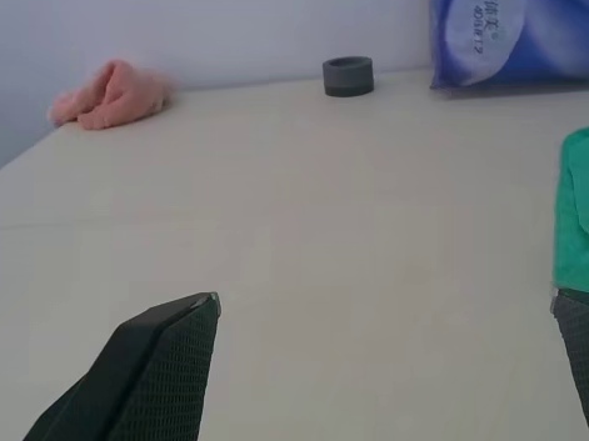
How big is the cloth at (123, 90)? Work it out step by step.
Real size ≈ 15.4 cm
Endpoints: (49, 115), (163, 77)
Apparent size = sqrt((163 - 49)^2 + (115 - 77)^2) = 120 px
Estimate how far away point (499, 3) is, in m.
0.510
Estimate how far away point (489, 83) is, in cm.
54.2
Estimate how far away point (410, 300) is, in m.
0.263
